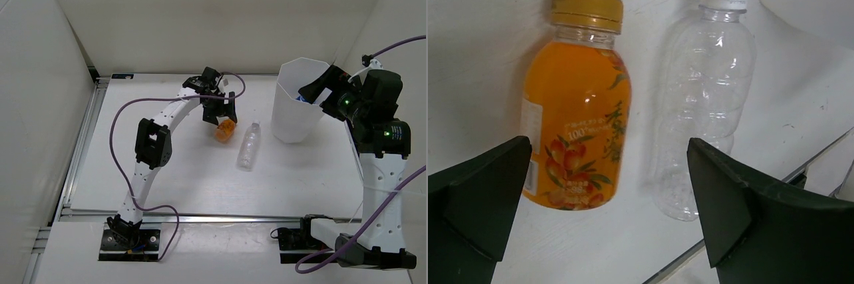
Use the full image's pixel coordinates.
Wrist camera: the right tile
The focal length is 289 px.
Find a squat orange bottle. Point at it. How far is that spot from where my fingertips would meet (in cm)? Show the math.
Where the fingertips would meet: pixel (606, 143), depth ≈ 14.9 cm
Squat orange bottle: pixel (578, 130), depth ≈ 14.5 cm
Ahead = object depth - fingertip depth = 14.5 - 14.9 = -0.4 cm
Right of the fingertips ≈ -1.5 cm
Down from the fingertips ≈ -0.7 cm
Total distance = √(ahead² + right² + down²) = √((-0.4)² + (-1.5)² + (-0.7)²) = 1.7 cm
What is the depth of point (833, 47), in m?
0.374
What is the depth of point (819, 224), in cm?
5.1
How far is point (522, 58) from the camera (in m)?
0.180
